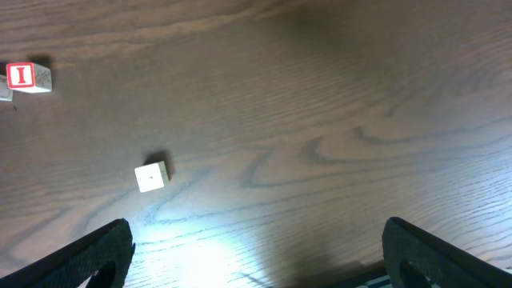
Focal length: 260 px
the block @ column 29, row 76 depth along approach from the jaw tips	237 mm
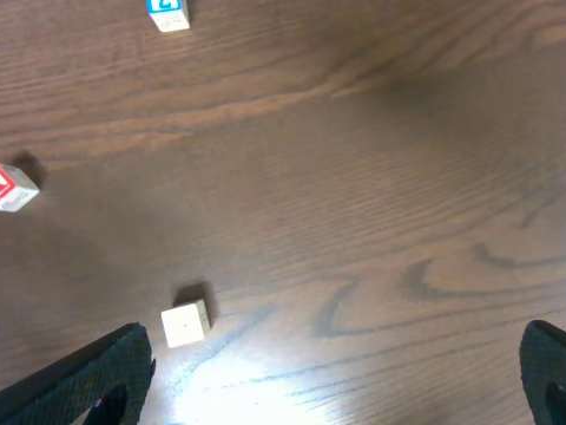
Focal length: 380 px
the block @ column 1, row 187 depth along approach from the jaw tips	226 mm
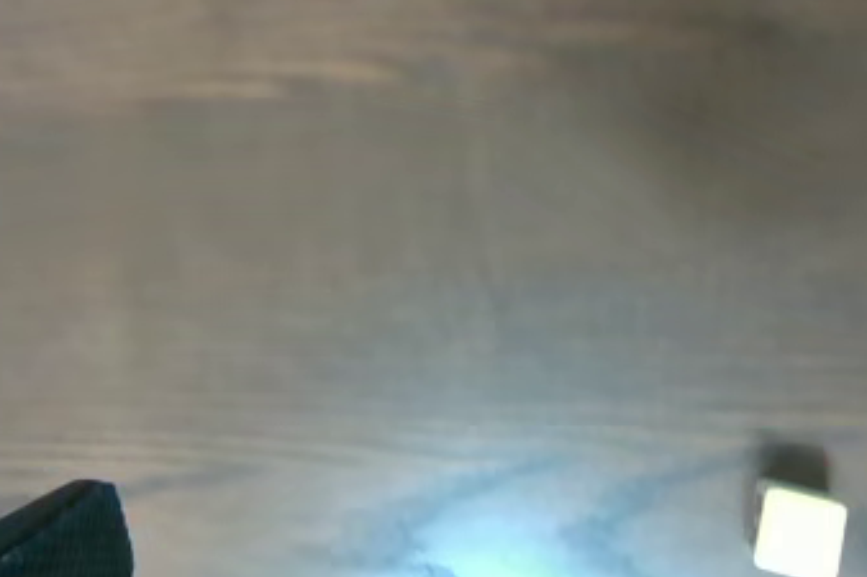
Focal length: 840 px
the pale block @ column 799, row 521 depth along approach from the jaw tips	167 mm
